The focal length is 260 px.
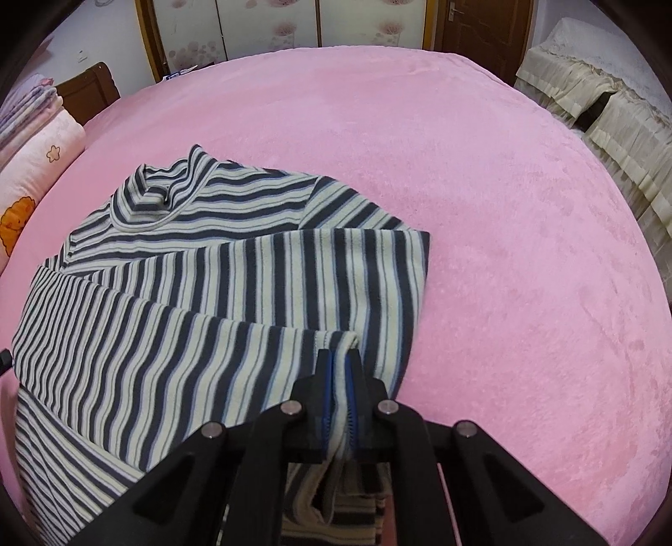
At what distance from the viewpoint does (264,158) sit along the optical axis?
23.2 cm

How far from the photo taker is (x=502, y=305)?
5.65 inches

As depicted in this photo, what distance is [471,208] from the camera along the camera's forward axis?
0.185 metres

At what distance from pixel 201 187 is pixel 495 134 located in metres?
0.369

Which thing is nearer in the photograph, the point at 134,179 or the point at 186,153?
the point at 134,179

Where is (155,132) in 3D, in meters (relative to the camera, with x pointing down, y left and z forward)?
(-0.318, 0.368, 0.349)

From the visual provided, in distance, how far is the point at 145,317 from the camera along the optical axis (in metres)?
0.140

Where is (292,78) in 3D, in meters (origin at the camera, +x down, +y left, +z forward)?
(-0.468, 0.099, 0.423)

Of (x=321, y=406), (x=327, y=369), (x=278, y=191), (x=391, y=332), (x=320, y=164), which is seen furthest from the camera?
(x=320, y=164)

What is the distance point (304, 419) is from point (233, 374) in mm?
66

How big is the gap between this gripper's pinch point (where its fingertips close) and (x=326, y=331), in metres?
0.017

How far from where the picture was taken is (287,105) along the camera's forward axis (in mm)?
316

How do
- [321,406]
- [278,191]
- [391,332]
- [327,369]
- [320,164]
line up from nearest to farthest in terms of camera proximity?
1. [321,406]
2. [327,369]
3. [391,332]
4. [278,191]
5. [320,164]

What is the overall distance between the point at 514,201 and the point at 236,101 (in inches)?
18.94

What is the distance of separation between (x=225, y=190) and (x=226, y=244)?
0.068m

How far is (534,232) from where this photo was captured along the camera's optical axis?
0.561 feet

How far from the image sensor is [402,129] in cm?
25.5

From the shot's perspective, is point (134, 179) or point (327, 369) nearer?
point (327, 369)

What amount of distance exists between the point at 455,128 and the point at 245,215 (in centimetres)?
28.4

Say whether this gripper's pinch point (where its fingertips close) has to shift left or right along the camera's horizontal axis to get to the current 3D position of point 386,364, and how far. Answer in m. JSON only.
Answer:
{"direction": "right", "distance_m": 0.024}

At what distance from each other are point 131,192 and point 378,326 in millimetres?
297

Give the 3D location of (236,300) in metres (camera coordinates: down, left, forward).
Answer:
(0.007, 0.062, 0.149)

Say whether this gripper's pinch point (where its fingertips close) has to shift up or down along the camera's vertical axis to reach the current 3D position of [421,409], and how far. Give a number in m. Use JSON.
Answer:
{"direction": "down", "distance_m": 0.026}

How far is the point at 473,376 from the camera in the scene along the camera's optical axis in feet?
0.409

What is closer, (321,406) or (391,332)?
(321,406)

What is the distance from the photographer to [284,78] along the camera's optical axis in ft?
1.426

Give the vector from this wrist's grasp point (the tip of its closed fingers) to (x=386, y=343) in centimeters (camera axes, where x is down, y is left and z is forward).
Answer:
(-0.9, -2.4, 0.1)
